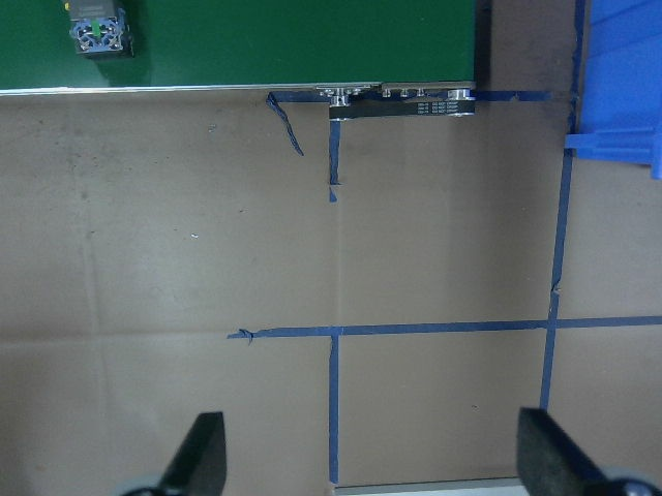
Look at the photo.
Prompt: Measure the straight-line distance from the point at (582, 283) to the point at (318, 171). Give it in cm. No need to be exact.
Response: 31 centimetres

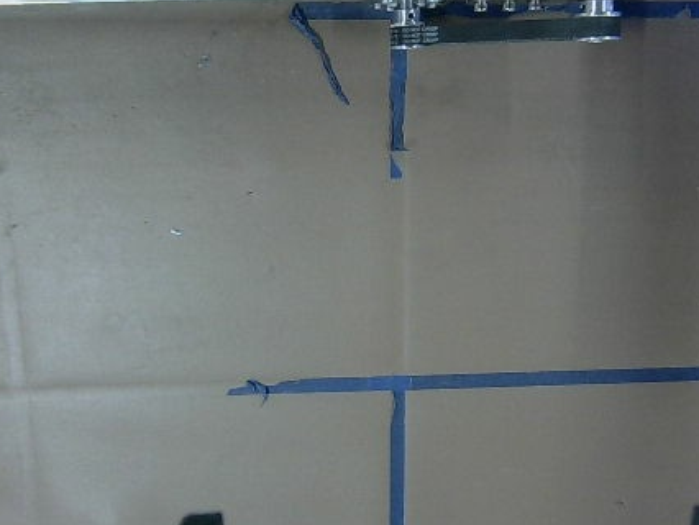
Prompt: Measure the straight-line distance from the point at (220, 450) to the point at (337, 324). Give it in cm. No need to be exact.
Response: 12 centimetres

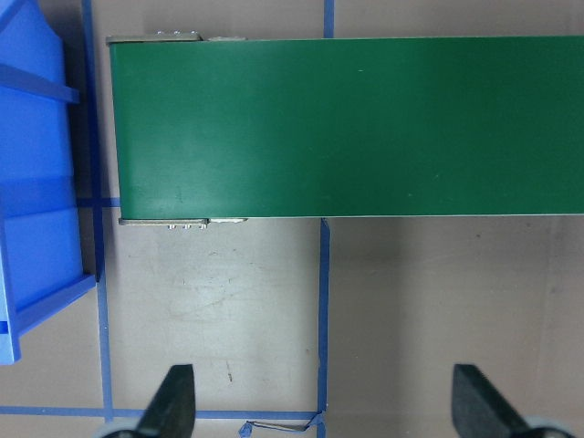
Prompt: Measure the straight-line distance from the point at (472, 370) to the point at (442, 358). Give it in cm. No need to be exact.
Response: 36 centimetres

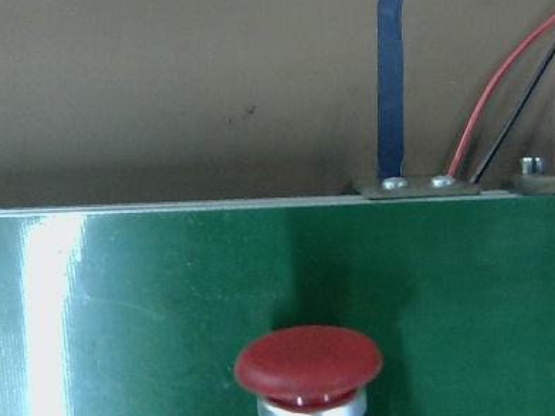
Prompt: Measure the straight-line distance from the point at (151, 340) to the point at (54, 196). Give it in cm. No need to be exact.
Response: 10 centimetres

